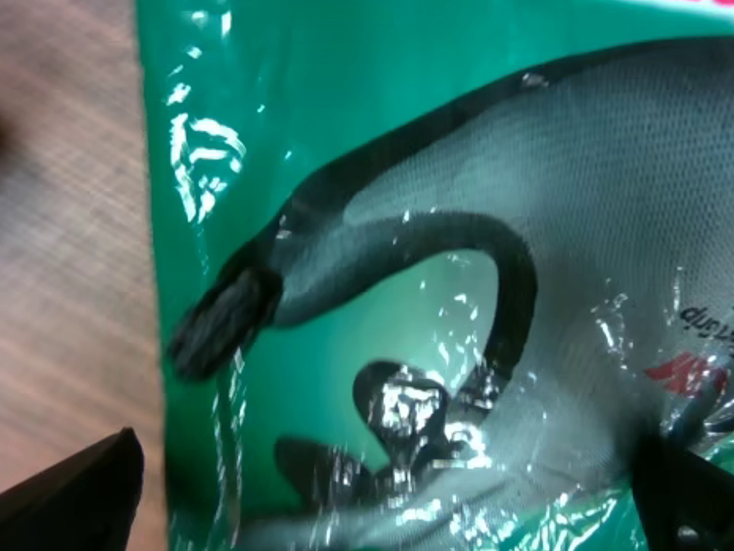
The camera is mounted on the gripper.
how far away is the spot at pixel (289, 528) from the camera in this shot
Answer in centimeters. 10.2 cm
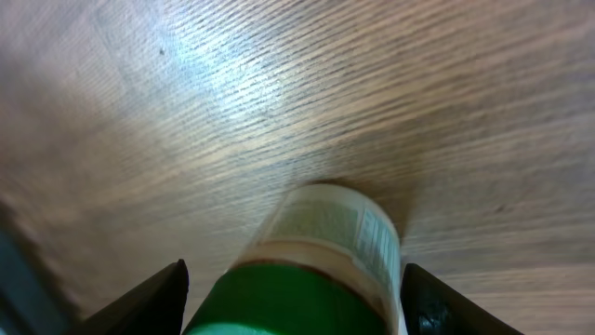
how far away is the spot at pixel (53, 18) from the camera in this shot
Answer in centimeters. 16.3 cm
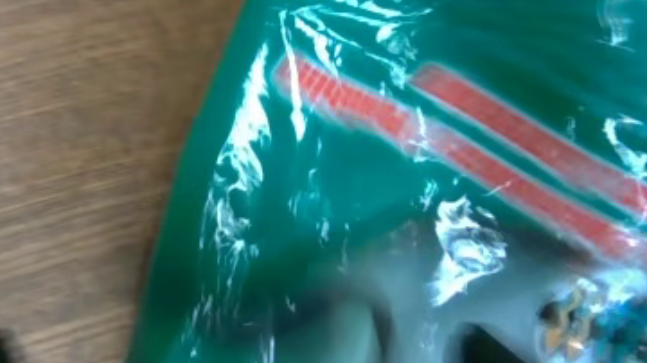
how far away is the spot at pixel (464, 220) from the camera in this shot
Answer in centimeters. 13.3 cm
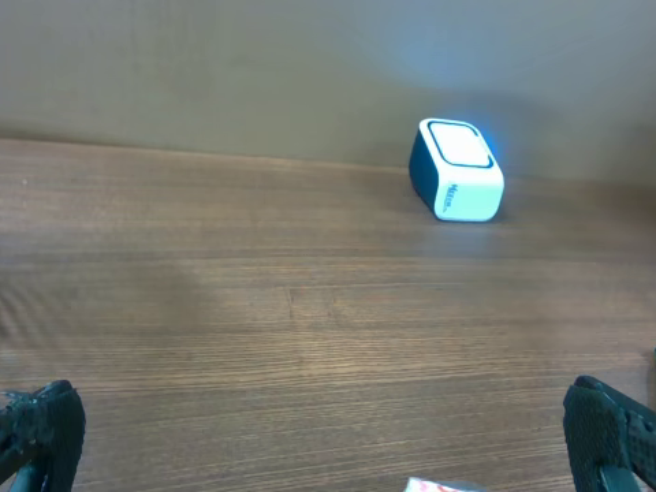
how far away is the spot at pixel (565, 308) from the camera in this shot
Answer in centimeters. 42.3 cm
